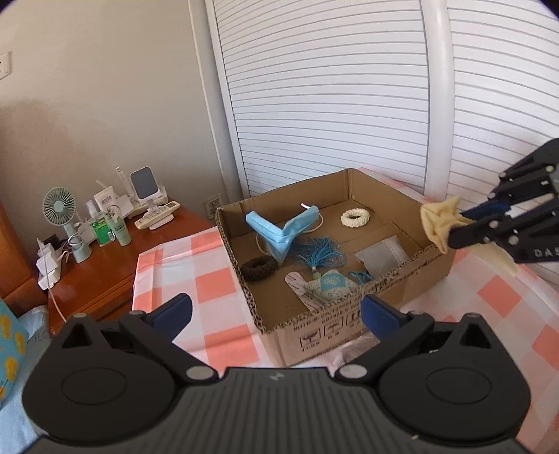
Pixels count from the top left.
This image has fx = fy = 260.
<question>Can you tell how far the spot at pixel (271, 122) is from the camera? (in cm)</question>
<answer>About 78.4 cm.</answer>
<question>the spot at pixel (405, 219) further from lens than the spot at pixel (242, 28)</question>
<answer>No.</answer>
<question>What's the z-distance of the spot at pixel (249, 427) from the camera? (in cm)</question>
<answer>About 4.2 cm.</answer>
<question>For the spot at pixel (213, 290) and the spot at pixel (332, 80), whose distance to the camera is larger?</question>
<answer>The spot at pixel (332, 80).</answer>
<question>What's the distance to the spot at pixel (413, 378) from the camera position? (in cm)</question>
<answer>About 5.2 cm.</answer>
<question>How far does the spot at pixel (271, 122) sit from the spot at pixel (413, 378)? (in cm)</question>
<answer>About 83.4 cm.</answer>
